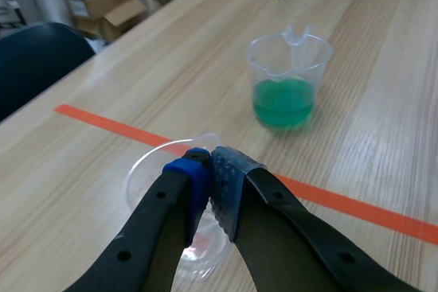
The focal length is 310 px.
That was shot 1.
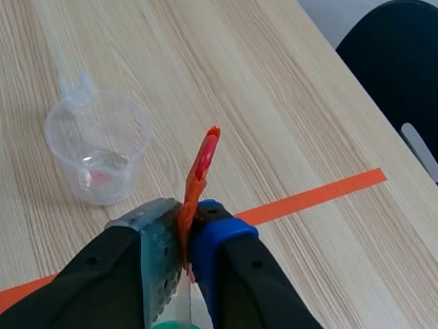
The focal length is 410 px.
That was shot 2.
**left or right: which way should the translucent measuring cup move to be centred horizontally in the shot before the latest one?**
Left.

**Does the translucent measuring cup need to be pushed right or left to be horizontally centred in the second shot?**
Right.

